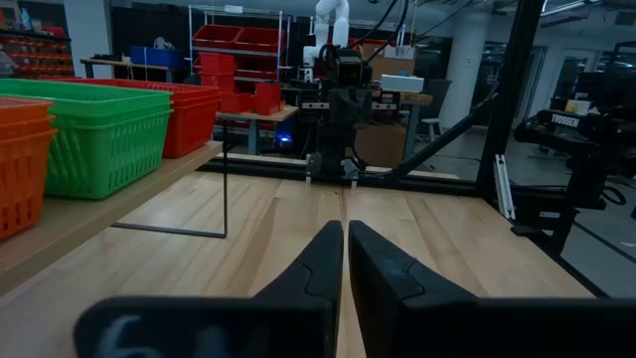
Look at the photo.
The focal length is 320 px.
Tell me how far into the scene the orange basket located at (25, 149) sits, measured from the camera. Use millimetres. 173
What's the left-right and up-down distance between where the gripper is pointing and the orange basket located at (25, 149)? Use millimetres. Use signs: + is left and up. (171, 13)
